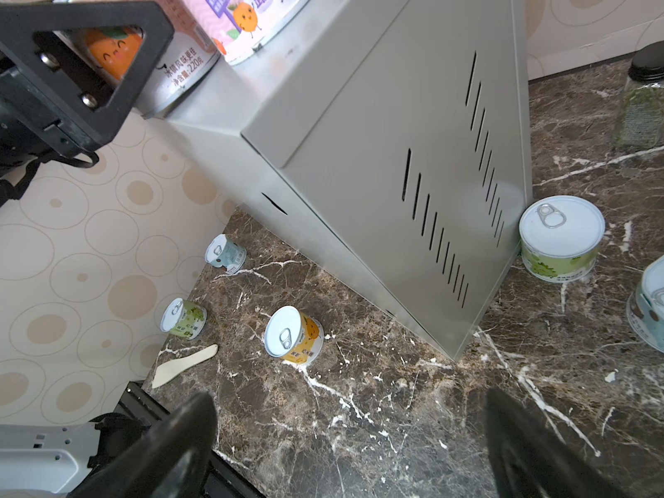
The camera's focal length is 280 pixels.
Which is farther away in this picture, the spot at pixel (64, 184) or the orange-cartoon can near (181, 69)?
The spot at pixel (64, 184)
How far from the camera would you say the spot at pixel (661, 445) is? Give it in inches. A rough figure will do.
Approx. 9 in
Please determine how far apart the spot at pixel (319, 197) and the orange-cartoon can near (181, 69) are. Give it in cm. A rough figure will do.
Approx. 13 cm
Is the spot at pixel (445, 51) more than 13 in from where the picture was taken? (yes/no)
No
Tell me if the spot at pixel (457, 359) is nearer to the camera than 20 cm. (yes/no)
No
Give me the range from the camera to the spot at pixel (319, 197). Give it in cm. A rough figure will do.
Approx. 13 cm
